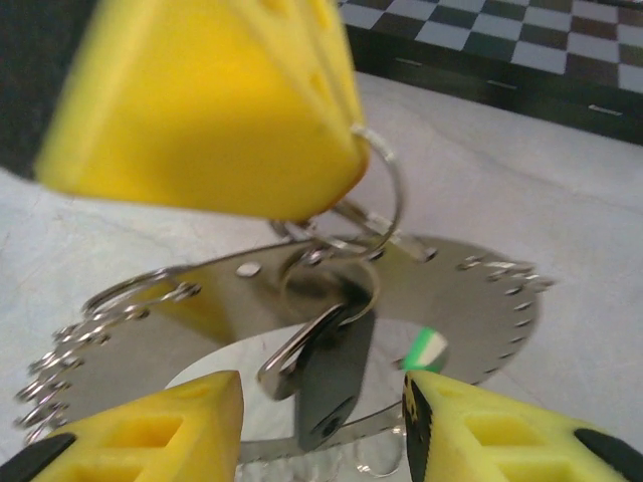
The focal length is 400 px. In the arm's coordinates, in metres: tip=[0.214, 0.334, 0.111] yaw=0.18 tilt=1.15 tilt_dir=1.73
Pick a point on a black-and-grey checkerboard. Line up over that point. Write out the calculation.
Black-and-grey checkerboard: at (584, 40)
Going straight down, the gripper lands at: (316, 435)
Error right in the picture ≈ 0.232 m
Error up in the picture ≈ 0.319 m
Picture right, in the arm's axes = (cos(yaw), sin(yaw)) = (cos(0.18), sin(0.18)) = (0.984, 0.179)
Picture up, in the arm's axes = (-sin(yaw), cos(yaw)) = (-0.179, 0.984)
Move = error right × picture right + error up × picture up = 0.232 × (0.984, 0.179) + 0.319 × (-0.179, 0.984) = (0.171, 0.355) m
Goal = tip + move = (0.214, 0.334) + (0.171, 0.355) = (0.385, 0.689) m
Distance to move = √(0.171² + 0.355²) = 0.394 m
Lined up already (within 0.02 m)? 0.394 ≥ 0.02, so no
